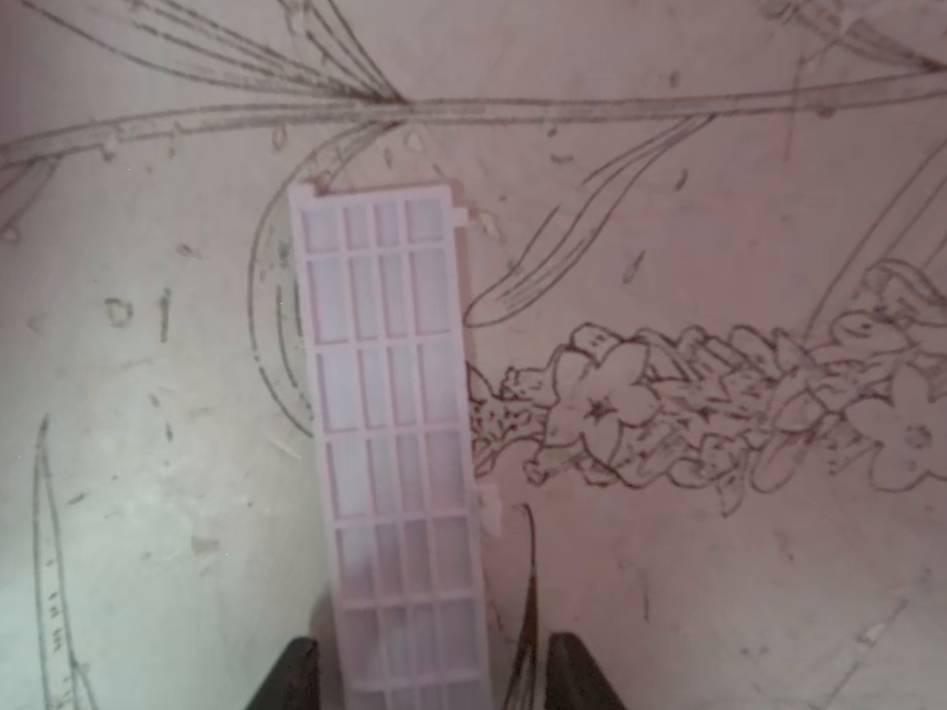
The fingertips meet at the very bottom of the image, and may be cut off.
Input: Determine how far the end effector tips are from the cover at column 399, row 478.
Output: 3.0 centimeters
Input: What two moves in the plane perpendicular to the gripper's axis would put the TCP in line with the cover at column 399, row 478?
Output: left 0.6 centimeters, up 2.6 centimeters
